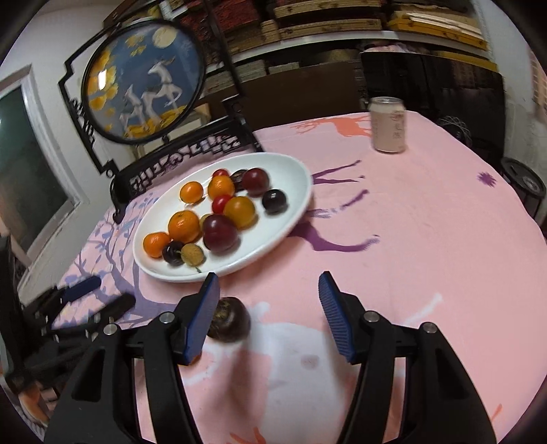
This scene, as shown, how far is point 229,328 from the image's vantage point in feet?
0.48

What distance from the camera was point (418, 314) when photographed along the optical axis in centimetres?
12.1

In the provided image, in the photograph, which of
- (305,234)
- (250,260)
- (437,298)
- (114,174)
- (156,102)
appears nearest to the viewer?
(437,298)

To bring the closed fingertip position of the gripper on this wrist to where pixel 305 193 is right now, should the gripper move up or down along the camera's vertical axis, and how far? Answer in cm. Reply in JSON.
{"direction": "up", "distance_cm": 6.8}

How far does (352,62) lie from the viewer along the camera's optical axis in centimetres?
75.2

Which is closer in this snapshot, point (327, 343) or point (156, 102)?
point (327, 343)

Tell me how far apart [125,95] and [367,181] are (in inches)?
19.86

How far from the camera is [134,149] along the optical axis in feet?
4.07

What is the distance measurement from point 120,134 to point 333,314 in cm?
52.0

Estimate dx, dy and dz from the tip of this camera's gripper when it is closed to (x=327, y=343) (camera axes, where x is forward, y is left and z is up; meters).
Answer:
(0.005, -0.041, -0.053)

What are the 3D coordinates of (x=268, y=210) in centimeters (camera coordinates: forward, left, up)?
(24.6, 0.3, 1.5)

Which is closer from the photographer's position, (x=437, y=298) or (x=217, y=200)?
(x=437, y=298)

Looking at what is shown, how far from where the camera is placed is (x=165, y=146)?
41.7 cm

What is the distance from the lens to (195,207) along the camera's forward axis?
0.32 metres

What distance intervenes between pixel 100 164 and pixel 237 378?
54.3 centimetres

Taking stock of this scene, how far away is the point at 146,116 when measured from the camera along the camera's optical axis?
1.191 feet

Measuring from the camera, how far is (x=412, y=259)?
0.515 ft

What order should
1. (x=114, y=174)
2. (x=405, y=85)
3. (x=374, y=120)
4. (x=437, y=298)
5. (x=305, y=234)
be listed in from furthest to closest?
(x=405, y=85), (x=114, y=174), (x=374, y=120), (x=305, y=234), (x=437, y=298)

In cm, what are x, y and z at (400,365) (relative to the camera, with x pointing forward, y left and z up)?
(9.9, -8.9, -9.9)

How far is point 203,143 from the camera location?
0.45 m

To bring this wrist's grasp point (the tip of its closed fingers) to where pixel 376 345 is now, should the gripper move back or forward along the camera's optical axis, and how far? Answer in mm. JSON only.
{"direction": "back", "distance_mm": 71}

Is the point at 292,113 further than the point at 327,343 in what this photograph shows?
Yes

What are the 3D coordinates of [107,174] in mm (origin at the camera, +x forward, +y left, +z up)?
(405, 414, 123)

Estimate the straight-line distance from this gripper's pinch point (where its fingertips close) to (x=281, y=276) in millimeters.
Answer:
66

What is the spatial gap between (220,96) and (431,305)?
49.38 inches

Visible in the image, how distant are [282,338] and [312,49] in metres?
1.23

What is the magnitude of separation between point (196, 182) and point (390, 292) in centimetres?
30.7
